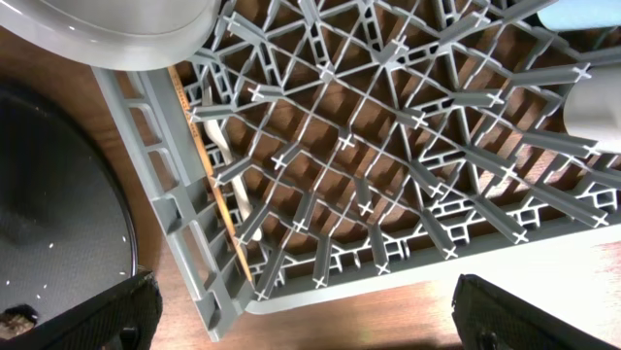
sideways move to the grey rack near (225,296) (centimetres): left 8.1
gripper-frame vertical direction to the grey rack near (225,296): down
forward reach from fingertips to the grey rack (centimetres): 15.8
